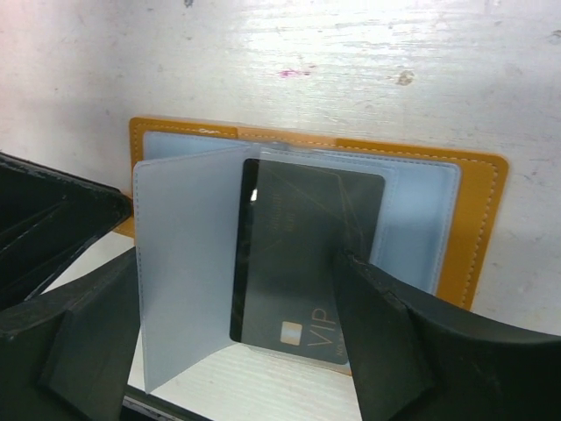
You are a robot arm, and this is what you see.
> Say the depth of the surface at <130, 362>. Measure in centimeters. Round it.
The depth is 12 centimeters.
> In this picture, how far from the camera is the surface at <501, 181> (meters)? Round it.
Depth: 0.14 meters.
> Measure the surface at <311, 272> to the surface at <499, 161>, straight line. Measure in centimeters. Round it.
The distance is about 8 centimeters.
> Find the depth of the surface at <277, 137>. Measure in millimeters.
Close to 161 millimeters.
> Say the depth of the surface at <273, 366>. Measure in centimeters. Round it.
The surface at <273, 366> sits about 19 centimeters away.
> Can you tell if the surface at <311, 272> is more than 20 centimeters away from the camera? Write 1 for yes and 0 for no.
0
